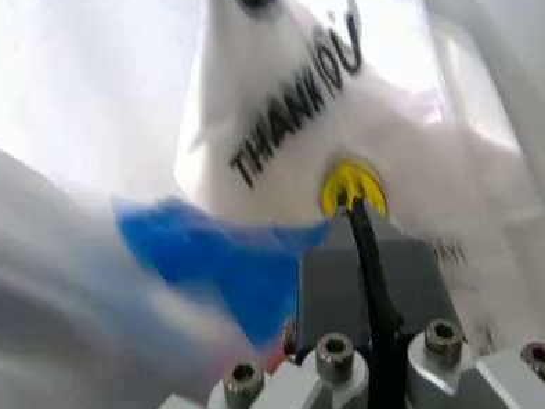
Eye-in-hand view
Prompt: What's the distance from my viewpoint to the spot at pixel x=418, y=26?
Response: 0.266 metres

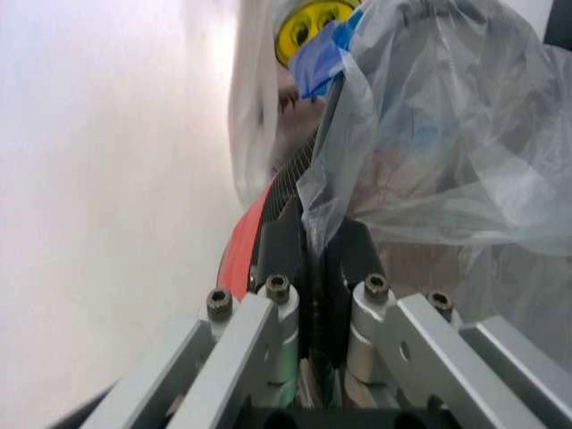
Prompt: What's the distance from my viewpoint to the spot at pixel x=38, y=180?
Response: 0.339 metres

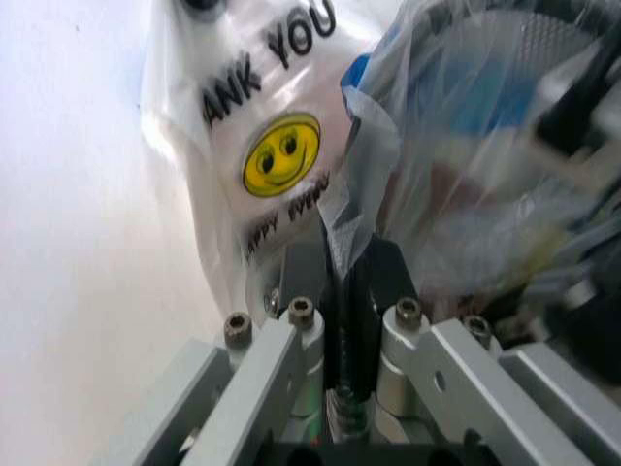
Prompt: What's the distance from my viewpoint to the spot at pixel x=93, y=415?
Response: 0.412 metres

